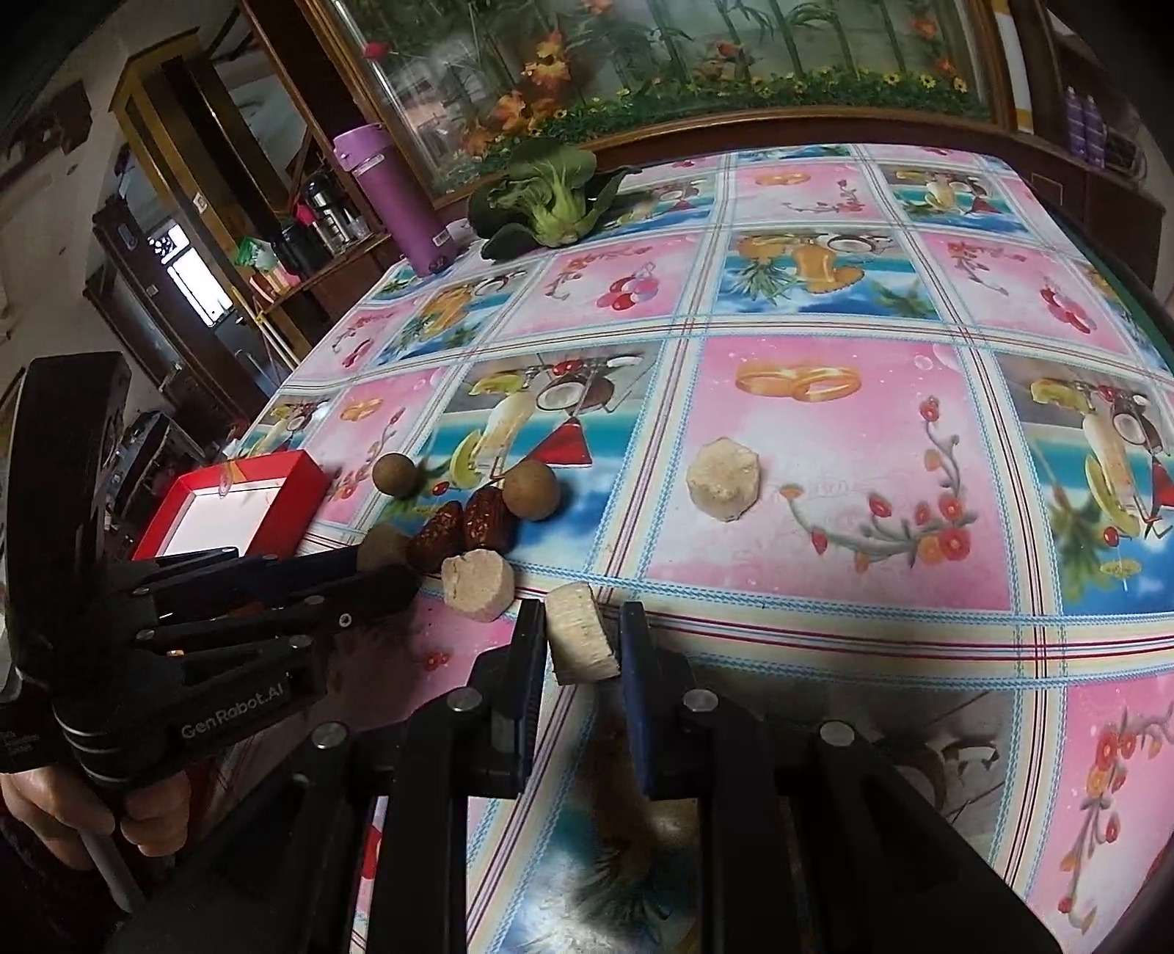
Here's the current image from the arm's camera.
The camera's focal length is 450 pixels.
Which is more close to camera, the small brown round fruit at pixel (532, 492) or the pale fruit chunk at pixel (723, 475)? The pale fruit chunk is in front.
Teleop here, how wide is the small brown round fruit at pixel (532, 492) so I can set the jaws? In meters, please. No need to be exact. That'd be about 0.02 meters.
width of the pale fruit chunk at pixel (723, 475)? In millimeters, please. That'd be about 24 millimeters.
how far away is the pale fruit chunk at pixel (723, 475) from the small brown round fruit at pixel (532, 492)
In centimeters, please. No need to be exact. Around 7 centimeters.
